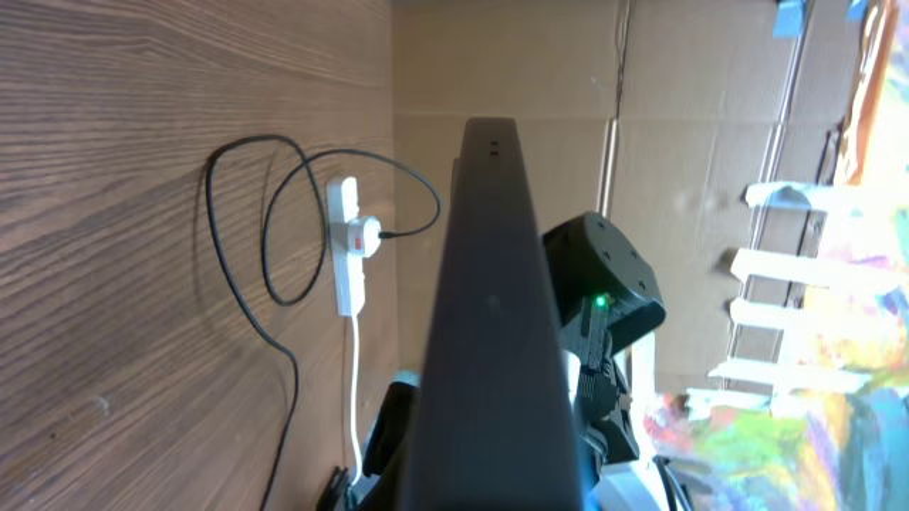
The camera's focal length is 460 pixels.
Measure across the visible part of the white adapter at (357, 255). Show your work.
Physical size ≈ 20.3 cm
Edges: (350, 177), (362, 307)
Size in the image = √((362 − 350)² + (307 − 177)²) = 131 px
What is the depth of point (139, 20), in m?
0.30
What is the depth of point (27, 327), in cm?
24.4
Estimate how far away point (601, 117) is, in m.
0.89
